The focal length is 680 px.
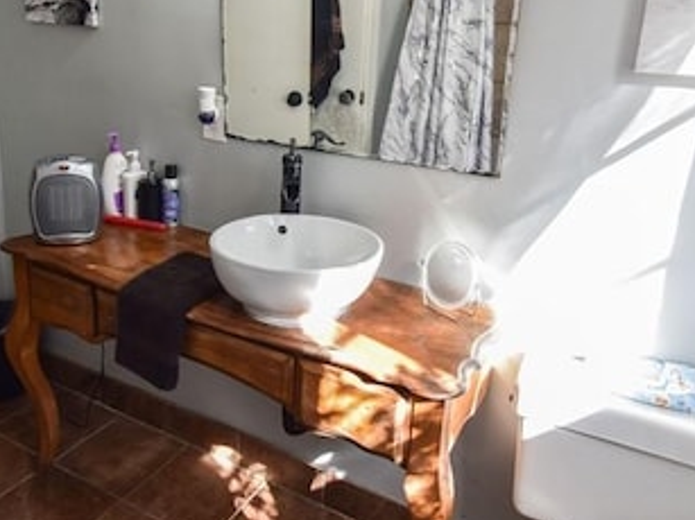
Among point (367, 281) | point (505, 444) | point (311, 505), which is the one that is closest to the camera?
point (367, 281)

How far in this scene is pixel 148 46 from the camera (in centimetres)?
200

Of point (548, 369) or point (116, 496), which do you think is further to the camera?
point (116, 496)

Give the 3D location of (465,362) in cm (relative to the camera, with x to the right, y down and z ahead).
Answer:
(24, 21, 144)

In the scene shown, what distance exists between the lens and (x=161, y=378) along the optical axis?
1594mm

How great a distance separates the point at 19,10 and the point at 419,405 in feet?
6.14

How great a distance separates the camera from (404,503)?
1.99m

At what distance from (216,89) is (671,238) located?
1235 mm

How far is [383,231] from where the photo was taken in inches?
70.6

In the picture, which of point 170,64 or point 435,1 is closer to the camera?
point 435,1

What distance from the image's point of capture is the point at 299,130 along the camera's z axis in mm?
1821

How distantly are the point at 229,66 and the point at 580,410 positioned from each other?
1.25 metres

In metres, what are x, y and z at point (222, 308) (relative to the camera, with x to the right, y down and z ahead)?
(-0.29, 0.11, 1.59)

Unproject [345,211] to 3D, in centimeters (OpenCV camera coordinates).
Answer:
(-1, -14, 184)

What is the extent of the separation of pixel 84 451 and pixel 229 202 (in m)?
0.98

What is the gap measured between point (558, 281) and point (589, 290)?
0.23ft

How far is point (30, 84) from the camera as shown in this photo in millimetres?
2279

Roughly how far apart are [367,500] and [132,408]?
0.94 metres

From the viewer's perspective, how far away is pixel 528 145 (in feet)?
5.11

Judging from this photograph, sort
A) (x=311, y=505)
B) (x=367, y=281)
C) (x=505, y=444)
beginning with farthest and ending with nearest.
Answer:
(x=311, y=505), (x=505, y=444), (x=367, y=281)

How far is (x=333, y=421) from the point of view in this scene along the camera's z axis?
1485mm

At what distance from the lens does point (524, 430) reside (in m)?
1.51
